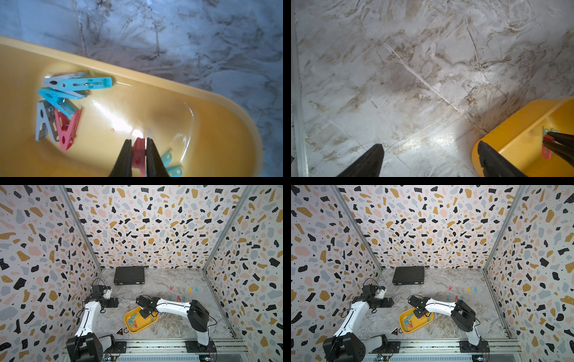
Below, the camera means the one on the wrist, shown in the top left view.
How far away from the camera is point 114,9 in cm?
12.3

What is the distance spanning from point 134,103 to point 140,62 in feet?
0.170

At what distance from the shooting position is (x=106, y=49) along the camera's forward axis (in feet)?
0.426

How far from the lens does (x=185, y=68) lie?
12.8 centimetres

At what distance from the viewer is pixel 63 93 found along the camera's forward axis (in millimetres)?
124

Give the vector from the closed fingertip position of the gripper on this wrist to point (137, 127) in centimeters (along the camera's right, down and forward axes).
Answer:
(-0.4, 0.1, 4.3)

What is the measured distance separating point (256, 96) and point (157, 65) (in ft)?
0.435

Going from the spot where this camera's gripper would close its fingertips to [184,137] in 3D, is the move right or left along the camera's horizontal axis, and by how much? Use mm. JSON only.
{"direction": "right", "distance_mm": 62}

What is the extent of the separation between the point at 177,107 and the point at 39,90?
0.179 metres

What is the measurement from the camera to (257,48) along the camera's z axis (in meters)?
0.120

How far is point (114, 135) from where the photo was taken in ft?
0.462

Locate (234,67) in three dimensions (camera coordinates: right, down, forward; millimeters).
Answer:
(120, -24, 125)

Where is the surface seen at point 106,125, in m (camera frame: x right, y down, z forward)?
(-0.047, 0.050, 0.140)

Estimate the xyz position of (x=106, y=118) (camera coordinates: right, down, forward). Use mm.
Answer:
(-46, 40, 138)

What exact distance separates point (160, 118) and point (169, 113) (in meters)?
0.014

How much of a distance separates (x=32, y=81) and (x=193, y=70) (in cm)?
20.1

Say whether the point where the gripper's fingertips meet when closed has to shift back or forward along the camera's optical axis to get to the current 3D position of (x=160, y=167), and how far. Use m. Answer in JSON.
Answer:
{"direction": "back", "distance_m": 0.033}

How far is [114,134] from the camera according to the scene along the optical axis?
0.141 m

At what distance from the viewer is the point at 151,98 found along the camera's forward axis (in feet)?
0.433

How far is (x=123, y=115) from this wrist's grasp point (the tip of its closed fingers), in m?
0.050

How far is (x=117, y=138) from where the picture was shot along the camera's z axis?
0.141 metres

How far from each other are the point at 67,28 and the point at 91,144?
0.494 ft
